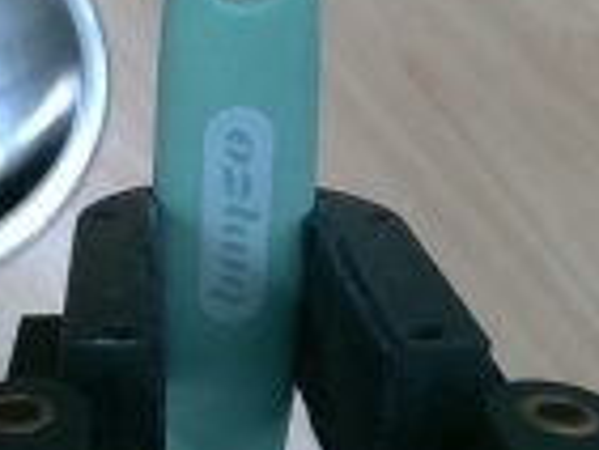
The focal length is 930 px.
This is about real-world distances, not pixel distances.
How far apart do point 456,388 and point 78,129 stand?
0.753ft

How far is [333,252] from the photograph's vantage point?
3.66 inches

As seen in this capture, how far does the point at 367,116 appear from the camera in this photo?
0.319m

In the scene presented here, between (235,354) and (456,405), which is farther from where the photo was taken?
(235,354)

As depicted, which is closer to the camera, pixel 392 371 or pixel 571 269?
pixel 392 371

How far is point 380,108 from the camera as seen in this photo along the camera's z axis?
32.1 centimetres

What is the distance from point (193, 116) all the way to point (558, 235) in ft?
0.817

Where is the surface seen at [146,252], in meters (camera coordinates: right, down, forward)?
(-0.015, 0.003, 0.088)

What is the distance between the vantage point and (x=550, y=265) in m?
0.319

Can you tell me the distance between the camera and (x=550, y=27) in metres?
0.346

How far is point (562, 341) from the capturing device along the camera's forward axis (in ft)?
1.024

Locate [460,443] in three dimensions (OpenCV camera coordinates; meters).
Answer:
(0.013, 0.018, 0.079)

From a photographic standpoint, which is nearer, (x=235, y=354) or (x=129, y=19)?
(x=235, y=354)

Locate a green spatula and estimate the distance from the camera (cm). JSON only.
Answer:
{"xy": [231, 252], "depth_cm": 9.8}

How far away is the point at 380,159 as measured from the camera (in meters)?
0.316

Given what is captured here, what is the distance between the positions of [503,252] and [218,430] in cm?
22.1

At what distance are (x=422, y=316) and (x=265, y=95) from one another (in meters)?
0.027

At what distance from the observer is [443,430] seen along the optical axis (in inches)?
3.08
